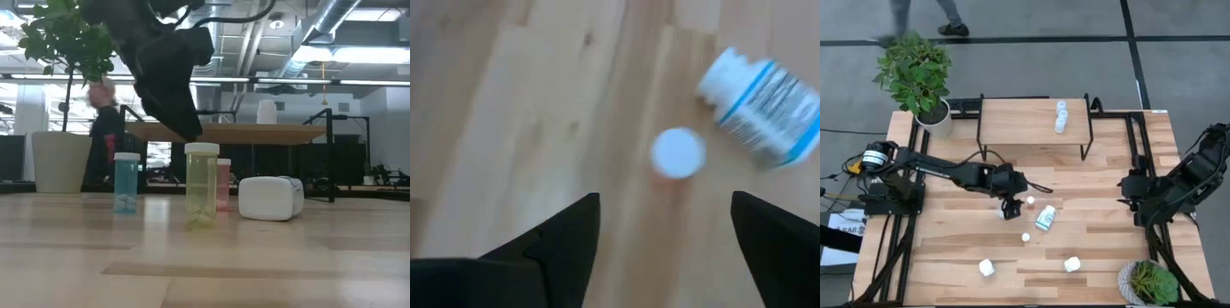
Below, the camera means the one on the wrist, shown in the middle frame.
Q: From where the fingers are now, what move reaches the white cap near (678, 153)? Give all three directions.
A: Right by 0.9 cm; up by 0.8 cm; forward by 3.9 cm
